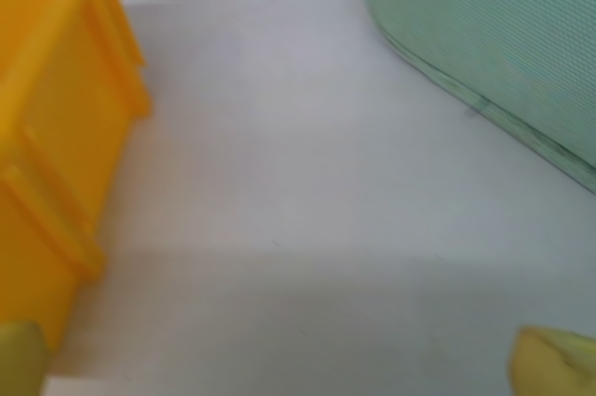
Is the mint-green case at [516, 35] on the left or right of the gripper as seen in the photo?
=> Right.
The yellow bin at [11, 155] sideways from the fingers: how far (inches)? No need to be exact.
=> Left by 3 inches.
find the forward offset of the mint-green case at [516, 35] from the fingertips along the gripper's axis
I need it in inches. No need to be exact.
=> Approx. 4 inches.
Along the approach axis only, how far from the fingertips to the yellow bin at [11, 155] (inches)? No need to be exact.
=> Approx. 2 inches.
